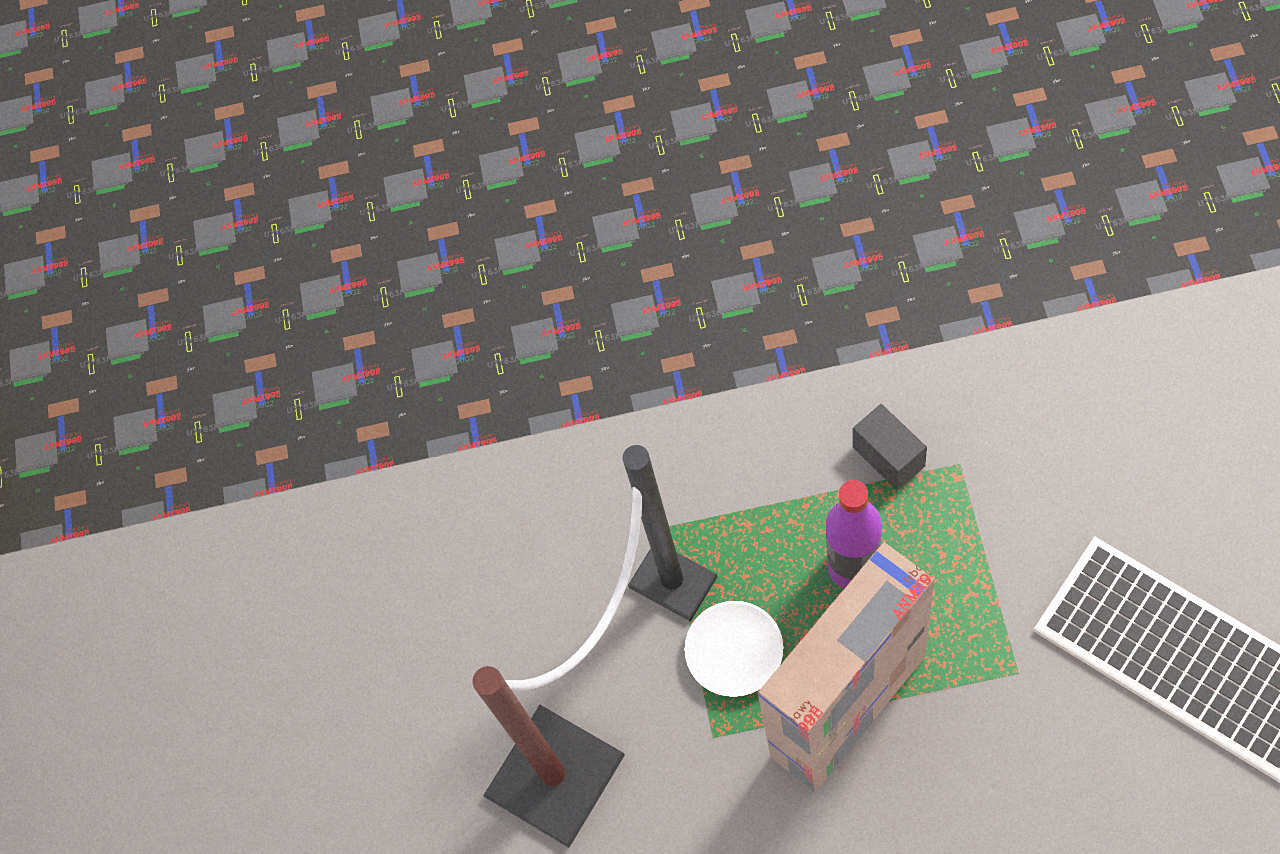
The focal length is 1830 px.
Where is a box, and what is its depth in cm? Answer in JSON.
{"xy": [889, 446], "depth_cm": 208.2}
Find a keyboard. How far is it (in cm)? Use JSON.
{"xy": [1171, 652], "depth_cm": 200.0}
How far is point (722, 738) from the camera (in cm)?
203.5
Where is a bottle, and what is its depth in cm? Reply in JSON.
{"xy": [851, 532], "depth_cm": 193.5}
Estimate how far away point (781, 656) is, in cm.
204.1
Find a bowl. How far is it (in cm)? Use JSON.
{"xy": [733, 648], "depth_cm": 206.8}
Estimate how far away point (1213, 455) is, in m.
2.100
